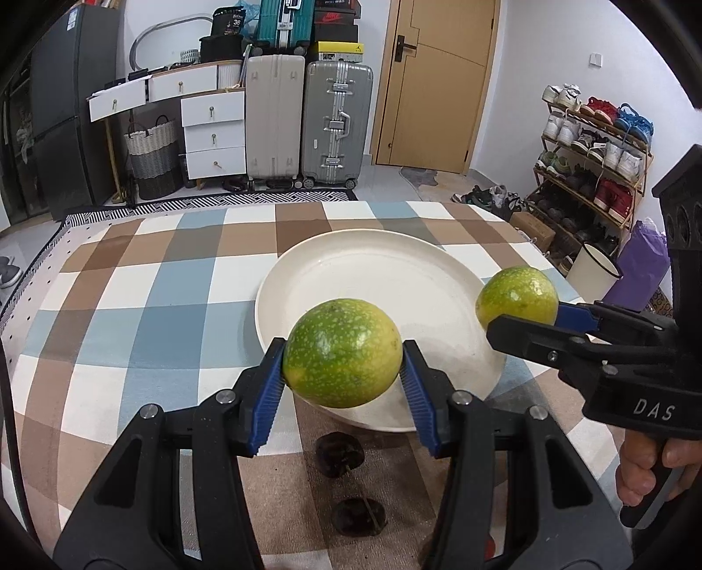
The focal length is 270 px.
### Say which is more distant from the camera: the green fruit at <342, 352> or the white round plate at <372, 272>. Tell me briefly.
The white round plate is the farther one.

### Please report the distance between the lens and the checked worktop at <131, 307>. Use cm. Tell me briefly.
Depth: 23.7cm.

### I need the actual distance from the checked worktop at <131, 307> to the white round plate at <372, 272>, not the on-screen one. Use cm. Tell me briefly.
Best guess: 29.0cm.

### quick q: the surface at <503, 118> farther from cam than the surface at <178, 275>? True or false?
true

### When you look at this photo, can you tell me which of the two, the surface at <263, 408> or the surface at <320, 460>, is positioned farther away from the camera that took it? Tell me briefly.
I think the surface at <320, 460>.

### The surface at <291, 316> is how far from the camera? Use cm. Tell me briefly.
I'd say 25.3cm.

### What's the depth of the surface at <291, 371> in this frame? Use cm. Tell me briefly.
About 9.9cm from the camera.

### I'd like the distance from the camera to the surface at <427, 474>. Use cm. Tell me briefly.
Somewhere near 15.5cm.

